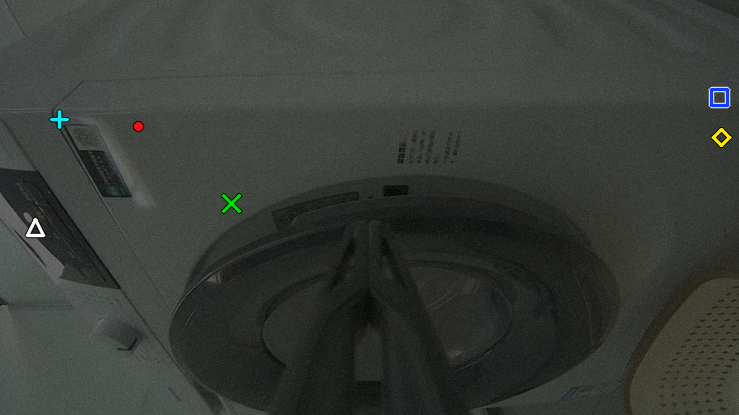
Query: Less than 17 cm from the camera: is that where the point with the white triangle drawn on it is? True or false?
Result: False.
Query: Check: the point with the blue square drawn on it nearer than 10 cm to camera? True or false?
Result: False.
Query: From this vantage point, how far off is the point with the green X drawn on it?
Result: It's about 29.3 cm away.
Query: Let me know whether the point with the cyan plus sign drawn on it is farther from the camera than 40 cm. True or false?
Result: False.
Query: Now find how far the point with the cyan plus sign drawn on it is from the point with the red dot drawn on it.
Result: About 5.3 cm.
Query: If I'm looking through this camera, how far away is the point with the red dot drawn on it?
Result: Roughly 24.2 cm.
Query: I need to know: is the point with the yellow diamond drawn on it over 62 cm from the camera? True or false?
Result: False.
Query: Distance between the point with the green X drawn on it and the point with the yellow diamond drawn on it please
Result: About 35.7 cm.
